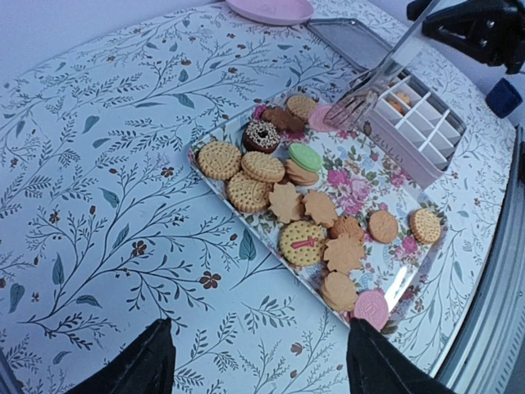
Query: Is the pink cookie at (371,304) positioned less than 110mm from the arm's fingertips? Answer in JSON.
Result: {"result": false}
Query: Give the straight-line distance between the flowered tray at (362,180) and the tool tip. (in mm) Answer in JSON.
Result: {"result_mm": 284}
